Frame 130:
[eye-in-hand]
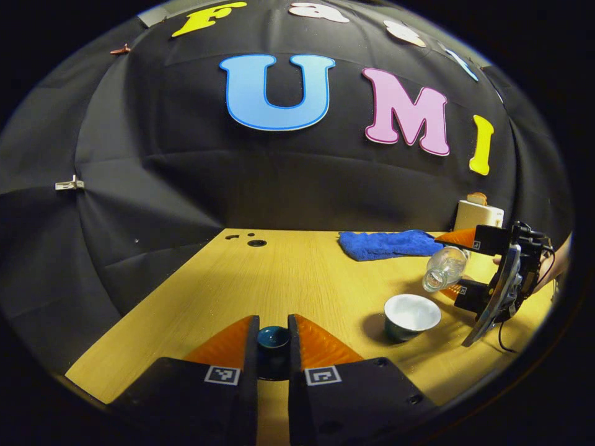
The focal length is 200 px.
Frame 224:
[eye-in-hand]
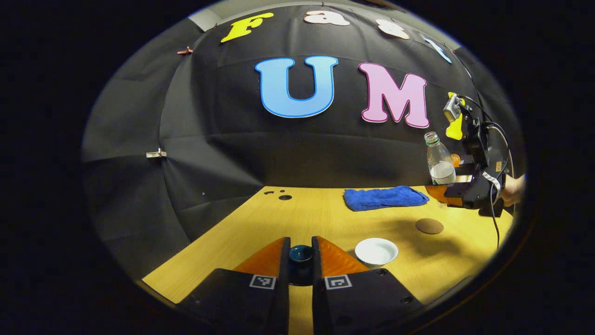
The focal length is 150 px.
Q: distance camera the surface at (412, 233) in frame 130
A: 600 mm
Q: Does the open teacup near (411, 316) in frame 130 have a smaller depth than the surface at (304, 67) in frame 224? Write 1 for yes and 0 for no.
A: 1
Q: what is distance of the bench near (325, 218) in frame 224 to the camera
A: 423 mm
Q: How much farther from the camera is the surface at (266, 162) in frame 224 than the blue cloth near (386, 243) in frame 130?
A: 129 mm
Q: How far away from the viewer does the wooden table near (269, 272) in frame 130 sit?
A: 396 mm
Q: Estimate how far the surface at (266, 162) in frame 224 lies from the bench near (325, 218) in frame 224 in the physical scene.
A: 377 mm
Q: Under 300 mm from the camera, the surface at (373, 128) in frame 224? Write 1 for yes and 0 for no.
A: 0
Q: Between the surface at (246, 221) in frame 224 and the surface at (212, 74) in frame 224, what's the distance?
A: 760 mm
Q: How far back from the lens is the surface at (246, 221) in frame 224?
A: 409 mm
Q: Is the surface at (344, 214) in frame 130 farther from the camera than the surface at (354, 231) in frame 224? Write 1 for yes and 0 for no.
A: 1
